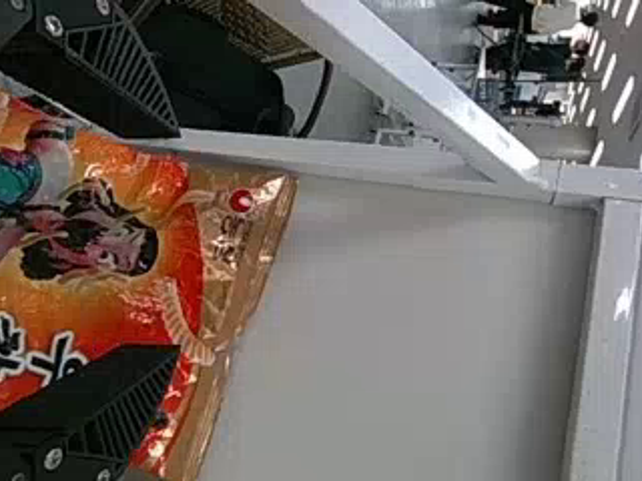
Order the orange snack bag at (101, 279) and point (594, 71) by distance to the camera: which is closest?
orange snack bag at (101, 279)

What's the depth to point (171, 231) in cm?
22.5

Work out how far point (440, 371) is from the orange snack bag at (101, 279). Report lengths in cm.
16.5

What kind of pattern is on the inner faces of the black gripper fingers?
They have a row of slanted ribs with gaps between them.

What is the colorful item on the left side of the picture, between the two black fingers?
A shiny snack packet

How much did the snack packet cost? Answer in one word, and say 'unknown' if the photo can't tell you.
Unknown

